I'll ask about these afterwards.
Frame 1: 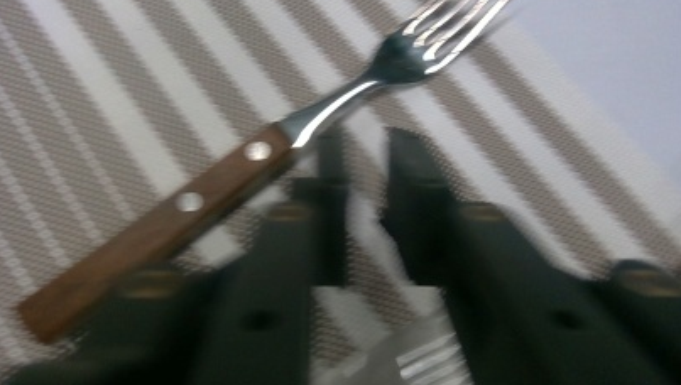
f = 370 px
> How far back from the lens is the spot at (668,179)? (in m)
0.136 m
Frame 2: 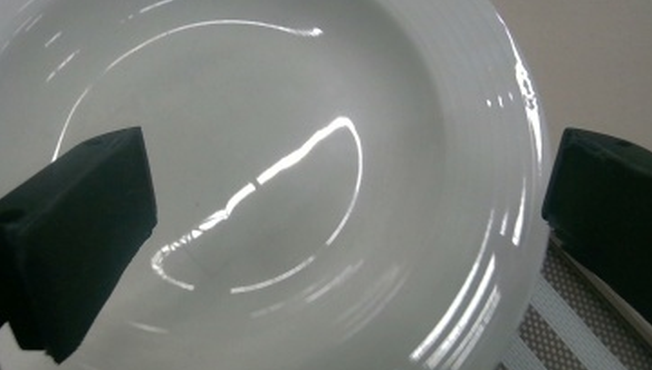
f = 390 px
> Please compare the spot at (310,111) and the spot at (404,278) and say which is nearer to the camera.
the spot at (404,278)
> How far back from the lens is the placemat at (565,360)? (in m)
0.137 m
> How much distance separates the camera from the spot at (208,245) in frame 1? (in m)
0.121 m
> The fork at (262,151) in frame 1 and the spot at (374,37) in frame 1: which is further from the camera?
the spot at (374,37) in frame 1
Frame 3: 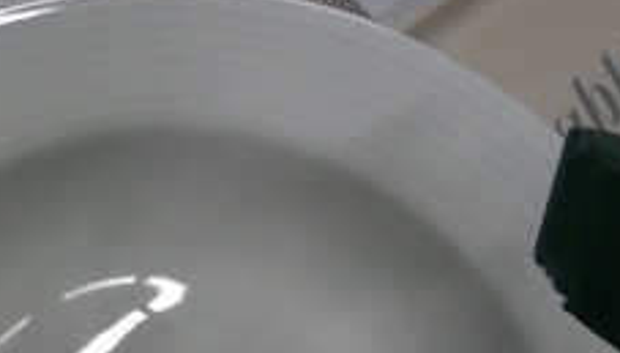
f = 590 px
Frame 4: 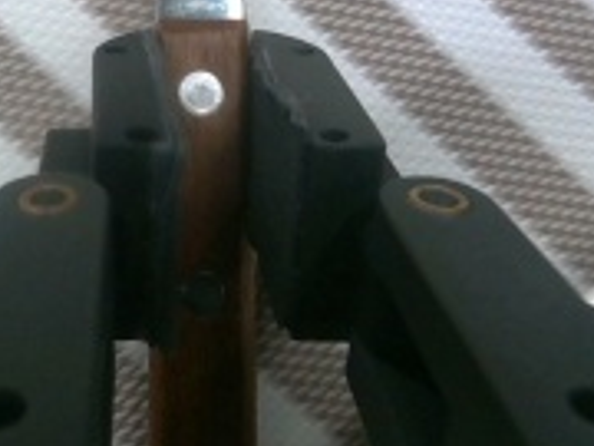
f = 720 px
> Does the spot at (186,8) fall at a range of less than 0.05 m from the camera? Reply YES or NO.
NO
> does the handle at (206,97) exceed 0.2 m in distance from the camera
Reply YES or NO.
NO
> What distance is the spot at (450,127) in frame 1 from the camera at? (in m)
0.136 m
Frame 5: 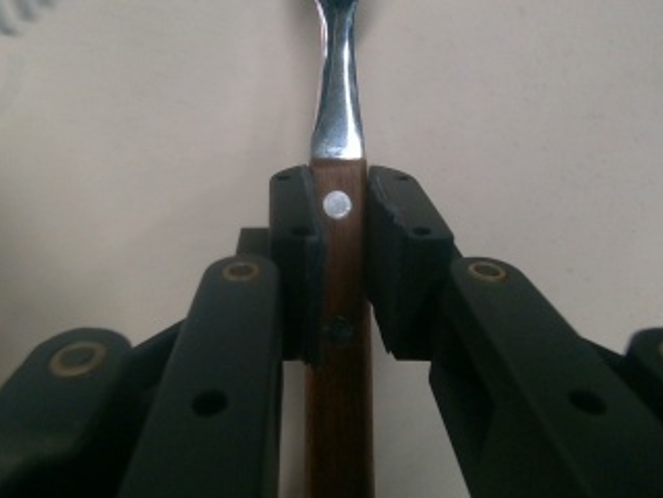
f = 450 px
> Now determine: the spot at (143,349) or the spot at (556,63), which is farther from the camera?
the spot at (556,63)
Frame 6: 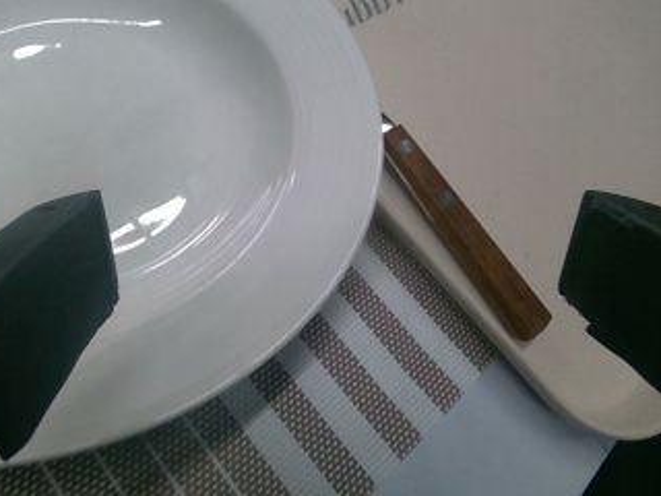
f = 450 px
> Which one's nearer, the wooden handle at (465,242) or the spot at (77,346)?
the spot at (77,346)
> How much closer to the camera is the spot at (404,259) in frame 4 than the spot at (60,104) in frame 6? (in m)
0.090 m
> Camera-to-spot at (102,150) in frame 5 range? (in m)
0.114 m
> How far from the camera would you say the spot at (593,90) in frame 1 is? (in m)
0.142 m
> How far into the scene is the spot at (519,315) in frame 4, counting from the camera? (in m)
0.068 m
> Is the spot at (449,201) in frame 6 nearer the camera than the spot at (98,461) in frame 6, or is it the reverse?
the spot at (98,461) in frame 6
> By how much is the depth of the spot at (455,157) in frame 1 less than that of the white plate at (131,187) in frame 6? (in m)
0.027 m
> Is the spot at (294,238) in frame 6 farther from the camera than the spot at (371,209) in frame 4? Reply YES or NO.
YES
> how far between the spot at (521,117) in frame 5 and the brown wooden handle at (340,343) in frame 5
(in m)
0.090 m
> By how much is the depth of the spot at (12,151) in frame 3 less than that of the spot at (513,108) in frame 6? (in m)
0.112 m
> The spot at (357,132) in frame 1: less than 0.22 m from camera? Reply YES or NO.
YES
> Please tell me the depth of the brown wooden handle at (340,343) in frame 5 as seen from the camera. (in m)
0.098 m
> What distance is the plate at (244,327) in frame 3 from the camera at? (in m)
0.134 m
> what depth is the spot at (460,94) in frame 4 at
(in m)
0.118 m
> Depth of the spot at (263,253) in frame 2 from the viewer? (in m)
0.137 m
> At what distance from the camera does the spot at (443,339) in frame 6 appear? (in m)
0.172 m
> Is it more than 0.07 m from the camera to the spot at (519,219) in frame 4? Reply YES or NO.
YES
